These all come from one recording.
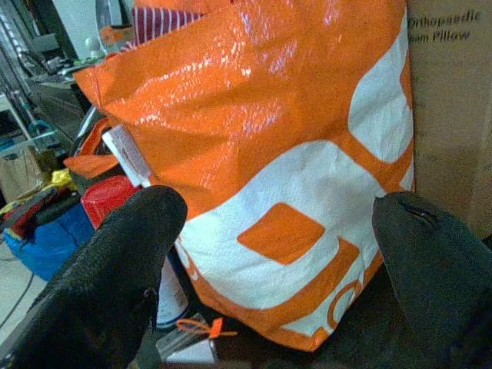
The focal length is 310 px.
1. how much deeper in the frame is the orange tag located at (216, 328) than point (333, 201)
8.9 cm.
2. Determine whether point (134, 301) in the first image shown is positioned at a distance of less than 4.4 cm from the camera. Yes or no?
No.
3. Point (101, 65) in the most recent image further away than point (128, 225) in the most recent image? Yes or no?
Yes.
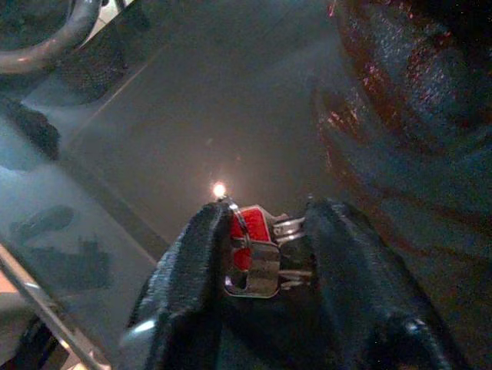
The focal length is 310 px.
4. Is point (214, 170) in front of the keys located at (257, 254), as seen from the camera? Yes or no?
No.
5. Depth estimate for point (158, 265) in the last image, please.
7.1 cm.
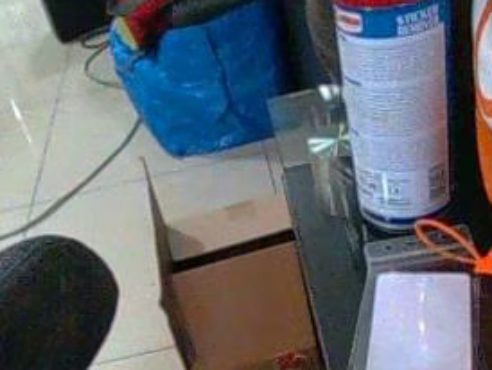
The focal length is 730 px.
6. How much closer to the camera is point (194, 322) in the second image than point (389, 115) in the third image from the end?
22.8 cm.
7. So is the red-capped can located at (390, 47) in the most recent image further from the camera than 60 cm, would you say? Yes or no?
No.
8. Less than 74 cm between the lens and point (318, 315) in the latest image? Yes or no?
Yes.
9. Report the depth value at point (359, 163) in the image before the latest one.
12.0 cm.
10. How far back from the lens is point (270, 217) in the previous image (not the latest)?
11.2 cm.
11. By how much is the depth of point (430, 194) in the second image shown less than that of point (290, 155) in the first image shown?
12.7 cm.
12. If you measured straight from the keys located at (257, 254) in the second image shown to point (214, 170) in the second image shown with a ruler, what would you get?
4.0 cm.
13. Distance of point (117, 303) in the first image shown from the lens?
6.3 cm.
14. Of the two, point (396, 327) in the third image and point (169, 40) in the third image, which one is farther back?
Point (169, 40) in the third image.
